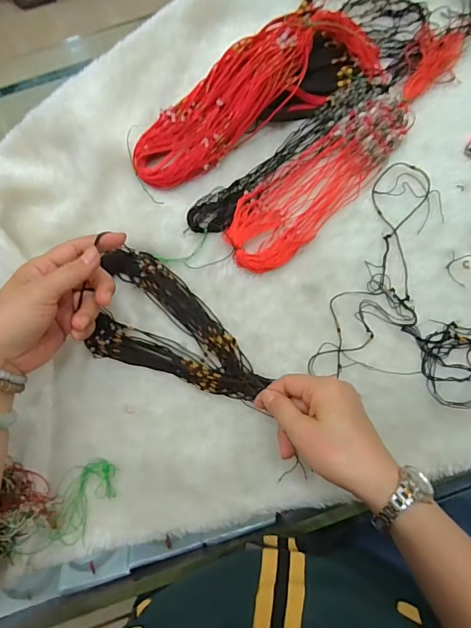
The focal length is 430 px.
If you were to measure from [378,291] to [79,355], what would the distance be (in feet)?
1.014

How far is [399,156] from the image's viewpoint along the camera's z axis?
44.4 cm

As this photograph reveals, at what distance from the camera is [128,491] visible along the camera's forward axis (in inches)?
16.55

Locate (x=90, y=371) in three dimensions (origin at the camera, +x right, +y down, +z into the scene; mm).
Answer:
(-146, 57, 433)

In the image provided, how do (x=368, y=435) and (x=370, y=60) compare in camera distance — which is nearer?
(x=368, y=435)

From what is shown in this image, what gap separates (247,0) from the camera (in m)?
0.466

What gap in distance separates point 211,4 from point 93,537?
56.1cm

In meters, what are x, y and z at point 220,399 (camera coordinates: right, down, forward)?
(-0.015, 0.086, 0.429)

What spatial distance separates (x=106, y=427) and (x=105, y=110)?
1.056 ft

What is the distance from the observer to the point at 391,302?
1.403ft

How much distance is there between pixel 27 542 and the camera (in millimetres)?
403

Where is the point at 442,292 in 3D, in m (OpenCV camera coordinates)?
(0.210, -0.022, 0.429)

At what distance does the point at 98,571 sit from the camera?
0.451 m

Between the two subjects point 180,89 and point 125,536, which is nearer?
point 125,536

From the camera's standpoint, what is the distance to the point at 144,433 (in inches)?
16.79

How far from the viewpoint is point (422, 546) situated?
0.939 ft

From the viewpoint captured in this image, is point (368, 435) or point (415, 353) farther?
point (415, 353)

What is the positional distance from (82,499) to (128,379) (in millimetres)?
119

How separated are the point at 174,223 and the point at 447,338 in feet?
0.981

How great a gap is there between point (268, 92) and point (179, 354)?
0.274 m

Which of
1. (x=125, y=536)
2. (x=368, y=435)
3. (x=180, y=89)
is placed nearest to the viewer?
(x=368, y=435)

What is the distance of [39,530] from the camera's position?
1.303ft

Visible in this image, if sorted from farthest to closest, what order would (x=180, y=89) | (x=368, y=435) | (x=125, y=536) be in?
1. (x=180, y=89)
2. (x=125, y=536)
3. (x=368, y=435)
